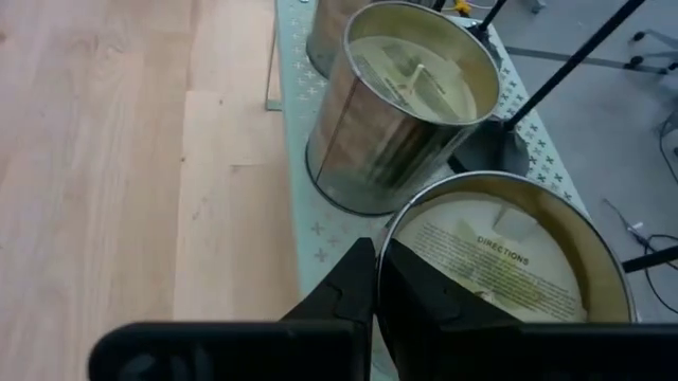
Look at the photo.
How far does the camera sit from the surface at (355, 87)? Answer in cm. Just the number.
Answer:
13.8
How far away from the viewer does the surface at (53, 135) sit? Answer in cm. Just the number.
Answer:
32.1
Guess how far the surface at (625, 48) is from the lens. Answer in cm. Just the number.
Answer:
258.5
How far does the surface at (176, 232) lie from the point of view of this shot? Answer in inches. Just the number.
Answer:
12.1
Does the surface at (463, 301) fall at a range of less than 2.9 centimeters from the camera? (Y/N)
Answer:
N
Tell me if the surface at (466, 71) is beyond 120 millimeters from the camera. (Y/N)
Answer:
Y
